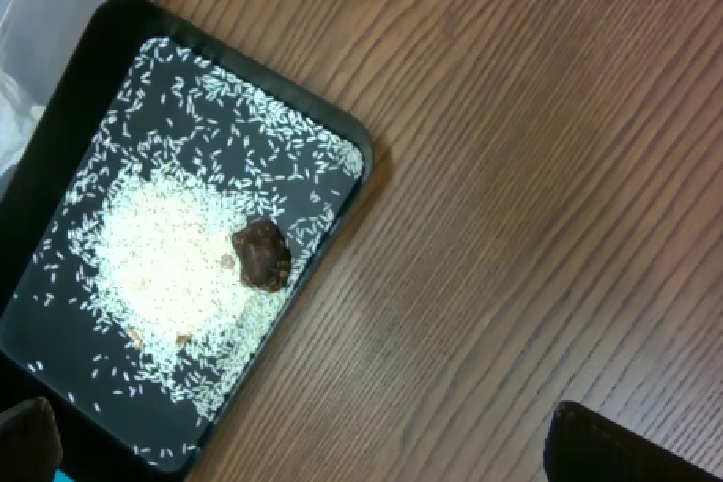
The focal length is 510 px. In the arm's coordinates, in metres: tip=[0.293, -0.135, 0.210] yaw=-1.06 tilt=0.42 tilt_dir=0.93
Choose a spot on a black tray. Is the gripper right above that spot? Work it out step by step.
Black tray: pixel (22, 345)
Going straight down, the gripper lands at: (365, 281)
Error right in the picture ~ -0.240 m
Error up in the picture ~ -0.054 m
Picture right, in the arm's axes = (cos(yaw), sin(yaw)) = (cos(-1.06), sin(-1.06)) = (0.489, -0.872)
Picture up, in the arm's axes = (-sin(yaw), cos(yaw)) = (0.872, 0.489)
Move = error right * picture right + error up * picture up = -0.240 * (0.489, -0.872) + (-0.054) * (0.872, 0.489) = (-0.164, 0.183) m
Target = tip + move = (0.293, -0.135) + (-0.164, 0.183) = (0.129, 0.048) m
Distance to move = sqrt((-0.164)**2 + 0.183**2) = 0.246 m
Lined up (within 0.02 m)? 0.246 >= 0.02, so no
